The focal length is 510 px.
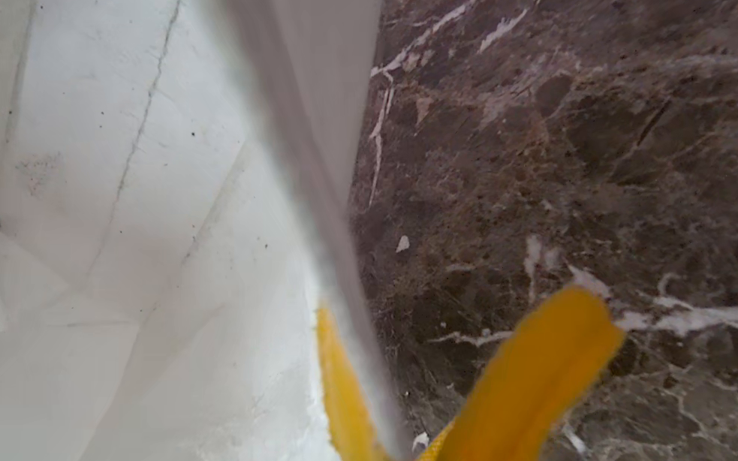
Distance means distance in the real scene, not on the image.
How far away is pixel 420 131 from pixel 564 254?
0.120 m

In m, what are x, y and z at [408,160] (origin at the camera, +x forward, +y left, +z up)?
(0.306, -0.022, 0.036)

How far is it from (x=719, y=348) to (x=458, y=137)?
155 mm

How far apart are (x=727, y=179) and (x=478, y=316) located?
0.107 m

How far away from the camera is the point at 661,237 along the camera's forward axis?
7.31 inches

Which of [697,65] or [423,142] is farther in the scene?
[423,142]

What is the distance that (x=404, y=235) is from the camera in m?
0.293

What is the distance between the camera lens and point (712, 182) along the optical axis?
0.178m

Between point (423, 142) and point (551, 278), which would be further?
point (423, 142)

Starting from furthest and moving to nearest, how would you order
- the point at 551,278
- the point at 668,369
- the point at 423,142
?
the point at 423,142
the point at 551,278
the point at 668,369

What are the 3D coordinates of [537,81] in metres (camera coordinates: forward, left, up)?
(0.247, -0.077, 0.062)

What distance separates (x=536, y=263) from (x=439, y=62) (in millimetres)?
134

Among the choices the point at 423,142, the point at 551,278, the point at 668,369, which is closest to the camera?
the point at 668,369

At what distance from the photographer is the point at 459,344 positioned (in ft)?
0.796

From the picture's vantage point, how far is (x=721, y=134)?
0.181 meters

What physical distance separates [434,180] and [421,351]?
88 mm

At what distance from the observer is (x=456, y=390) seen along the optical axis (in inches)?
9.35

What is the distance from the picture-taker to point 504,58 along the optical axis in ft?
0.874

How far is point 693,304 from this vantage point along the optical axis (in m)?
0.172

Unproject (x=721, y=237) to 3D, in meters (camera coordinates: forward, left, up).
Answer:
(0.171, -0.116, -0.003)

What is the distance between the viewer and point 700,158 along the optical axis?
183 millimetres

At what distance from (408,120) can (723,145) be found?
170 mm
